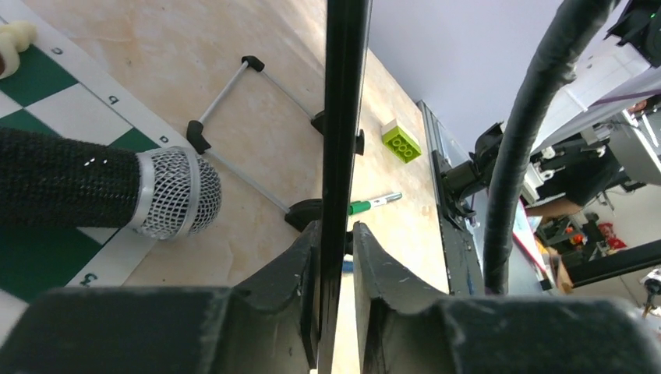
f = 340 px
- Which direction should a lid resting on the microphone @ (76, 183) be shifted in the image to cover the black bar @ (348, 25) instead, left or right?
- Right
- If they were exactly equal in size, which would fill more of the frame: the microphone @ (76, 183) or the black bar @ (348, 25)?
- The black bar
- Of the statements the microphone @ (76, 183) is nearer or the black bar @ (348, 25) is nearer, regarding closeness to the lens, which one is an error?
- The microphone is nearer
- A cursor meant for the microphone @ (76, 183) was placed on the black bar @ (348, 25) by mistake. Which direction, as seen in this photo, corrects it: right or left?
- Left
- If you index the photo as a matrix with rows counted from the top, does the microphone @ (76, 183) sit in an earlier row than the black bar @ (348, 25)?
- No
